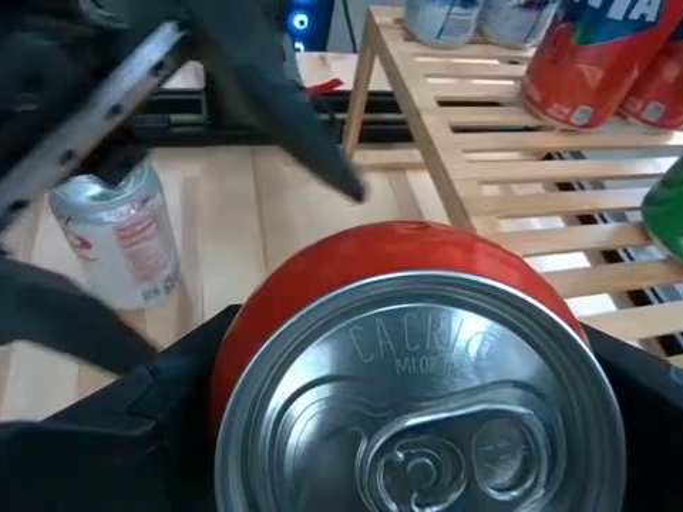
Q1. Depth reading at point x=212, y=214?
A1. About 43 cm.

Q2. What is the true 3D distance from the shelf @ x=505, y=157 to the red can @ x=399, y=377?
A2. About 27 cm.

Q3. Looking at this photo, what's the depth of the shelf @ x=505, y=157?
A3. About 29 cm.

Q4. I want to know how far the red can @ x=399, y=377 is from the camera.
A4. About 6 cm.

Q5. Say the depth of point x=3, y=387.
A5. About 32 cm.

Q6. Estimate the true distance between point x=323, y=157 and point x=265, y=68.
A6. About 3 cm.

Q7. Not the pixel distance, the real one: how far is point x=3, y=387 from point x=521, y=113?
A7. About 40 cm.

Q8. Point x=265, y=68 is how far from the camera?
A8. About 13 cm.

